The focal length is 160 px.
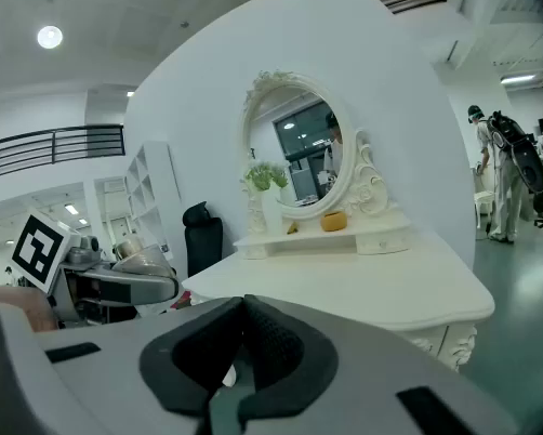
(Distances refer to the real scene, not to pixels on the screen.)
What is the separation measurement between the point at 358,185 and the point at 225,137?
2.691 ft

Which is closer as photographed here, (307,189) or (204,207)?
(307,189)

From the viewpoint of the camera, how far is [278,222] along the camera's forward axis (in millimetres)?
702

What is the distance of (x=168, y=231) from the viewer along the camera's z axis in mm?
1256

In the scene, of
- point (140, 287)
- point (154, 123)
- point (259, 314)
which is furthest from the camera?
point (154, 123)

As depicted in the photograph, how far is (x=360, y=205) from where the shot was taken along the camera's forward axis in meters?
0.60

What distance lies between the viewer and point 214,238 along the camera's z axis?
1.04m

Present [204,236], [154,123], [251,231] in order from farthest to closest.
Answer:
[154,123] > [204,236] > [251,231]

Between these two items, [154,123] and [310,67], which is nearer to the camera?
[310,67]

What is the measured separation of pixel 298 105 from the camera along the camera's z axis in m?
0.65

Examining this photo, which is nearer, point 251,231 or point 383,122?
point 383,122

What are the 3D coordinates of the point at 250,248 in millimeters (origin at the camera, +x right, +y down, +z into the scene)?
(-98, 147, 762)

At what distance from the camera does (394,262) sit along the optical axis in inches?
16.59

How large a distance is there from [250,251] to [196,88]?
1.31 metres

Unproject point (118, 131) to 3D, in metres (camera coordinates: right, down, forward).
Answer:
(-3.379, -1.973, 2.459)

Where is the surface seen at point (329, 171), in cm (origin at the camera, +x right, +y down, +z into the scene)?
(24.4, -19.0, 66.3)

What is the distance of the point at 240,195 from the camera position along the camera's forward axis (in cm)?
99.2

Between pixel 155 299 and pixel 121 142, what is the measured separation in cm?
433.1

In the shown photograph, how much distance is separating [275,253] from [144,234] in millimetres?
1719

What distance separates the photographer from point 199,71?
950 millimetres

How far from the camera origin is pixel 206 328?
0.221 ft

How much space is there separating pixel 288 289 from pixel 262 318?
409 millimetres

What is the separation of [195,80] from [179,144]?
574 millimetres
